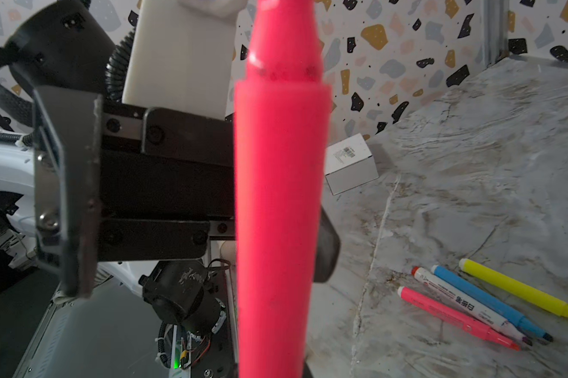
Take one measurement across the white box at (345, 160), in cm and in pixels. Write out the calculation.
True size ≈ 9.6 cm
Edge pixels: (338, 142), (356, 186)
Size in pixels = sqrt((356 - 338)^2 + (186 - 142)^2) = 48 px
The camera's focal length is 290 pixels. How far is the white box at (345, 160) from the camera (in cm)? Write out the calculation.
Depth = focal length * true size / size in pixels = 290 * 9.6 / 48 = 58.0 cm
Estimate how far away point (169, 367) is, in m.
0.47
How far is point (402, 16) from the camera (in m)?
0.60
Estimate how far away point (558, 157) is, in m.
0.40
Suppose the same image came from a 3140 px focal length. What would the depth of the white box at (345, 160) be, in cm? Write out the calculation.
Depth = focal length * true size / size in pixels = 3140 * 9.6 / 48 = 628.0 cm
